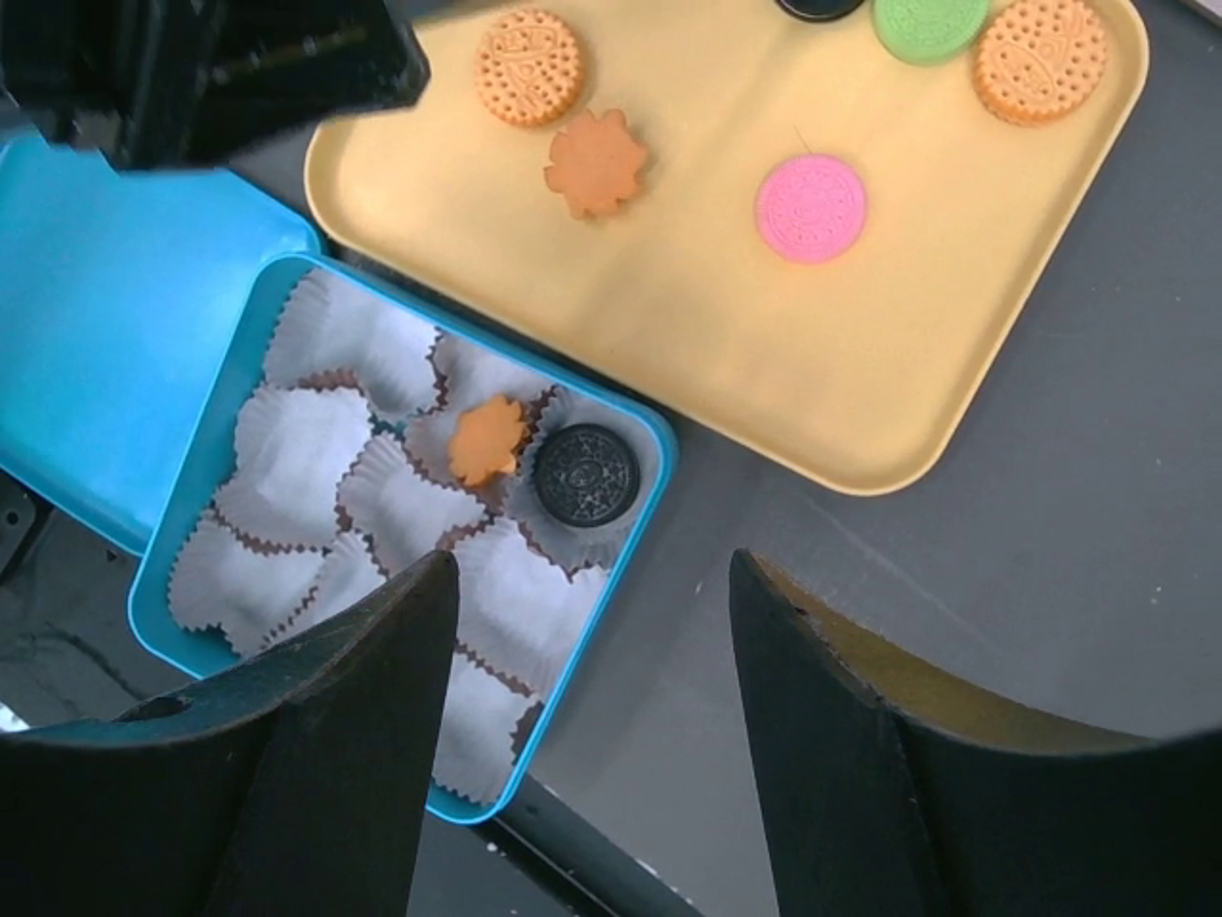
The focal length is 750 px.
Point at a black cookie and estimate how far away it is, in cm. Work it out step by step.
Position in the image: (587, 472)
Edge pixels: (533, 476), (638, 476)
Apparent size = 638 - 533 = 105 px
Real size ≈ 4.7 cm
Depth = focal length × real size / apparent size = 750 × 4.7 / 105 = 33.6 cm
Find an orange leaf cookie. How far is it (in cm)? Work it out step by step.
Position in the image: (600, 157)
Edge pixels: (568, 128), (627, 200)
Apparent size = √((627 - 568)² + (200 - 128)²) = 93 px
Real size ≈ 4.2 cm
Depth = focal length × real size / apparent size = 750 × 4.2 / 93 = 33.9 cm
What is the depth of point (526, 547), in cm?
33.2
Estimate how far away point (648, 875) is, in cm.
35.4
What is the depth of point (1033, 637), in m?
0.318
